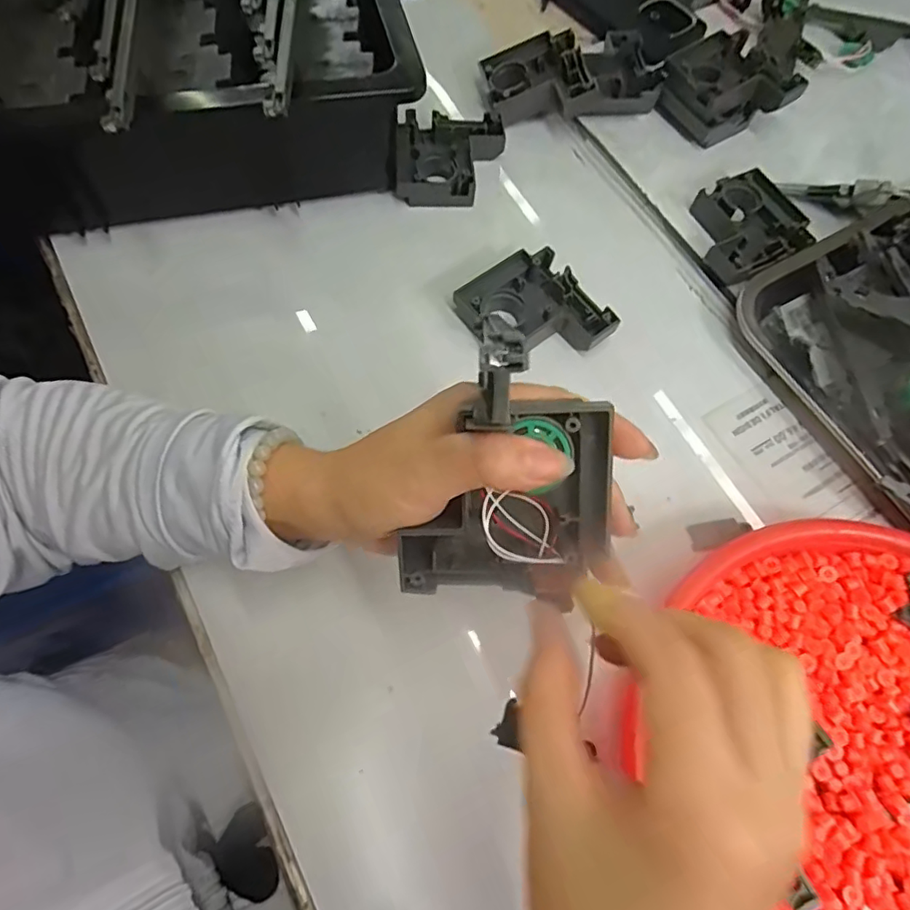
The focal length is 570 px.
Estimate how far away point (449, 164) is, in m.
0.413
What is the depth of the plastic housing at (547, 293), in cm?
37.8
